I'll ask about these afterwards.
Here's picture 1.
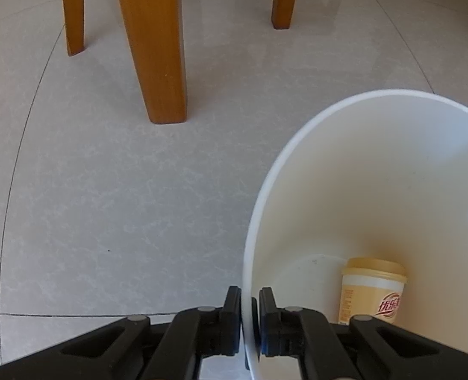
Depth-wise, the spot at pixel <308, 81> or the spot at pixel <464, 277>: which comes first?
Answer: the spot at pixel <464, 277>
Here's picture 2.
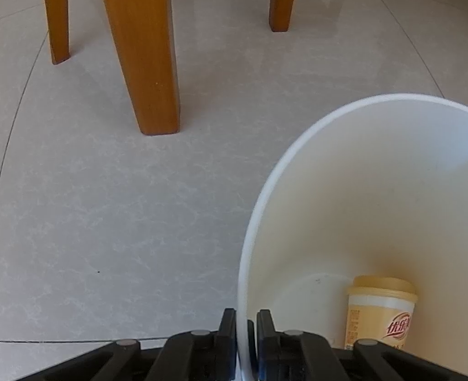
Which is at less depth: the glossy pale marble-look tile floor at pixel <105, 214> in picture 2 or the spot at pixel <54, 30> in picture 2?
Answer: the glossy pale marble-look tile floor at pixel <105, 214> in picture 2
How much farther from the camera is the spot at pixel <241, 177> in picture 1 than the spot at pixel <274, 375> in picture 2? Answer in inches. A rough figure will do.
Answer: 11 in
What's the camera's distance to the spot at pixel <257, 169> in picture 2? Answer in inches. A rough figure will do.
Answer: 15 in
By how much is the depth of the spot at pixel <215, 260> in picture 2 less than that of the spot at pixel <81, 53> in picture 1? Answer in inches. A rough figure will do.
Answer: 5 in
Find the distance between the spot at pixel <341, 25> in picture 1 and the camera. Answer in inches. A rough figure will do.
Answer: 20 in
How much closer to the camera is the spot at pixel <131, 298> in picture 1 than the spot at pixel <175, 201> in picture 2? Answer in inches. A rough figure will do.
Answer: 2 in
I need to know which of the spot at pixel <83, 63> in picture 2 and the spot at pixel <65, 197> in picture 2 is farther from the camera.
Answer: the spot at pixel <83, 63> in picture 2
